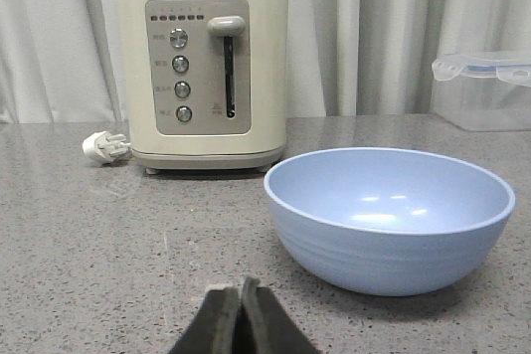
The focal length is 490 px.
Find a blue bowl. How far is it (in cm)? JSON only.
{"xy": [384, 222], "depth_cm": 32.7}
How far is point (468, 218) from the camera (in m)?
0.290
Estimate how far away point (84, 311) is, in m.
0.265
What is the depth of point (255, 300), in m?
0.110
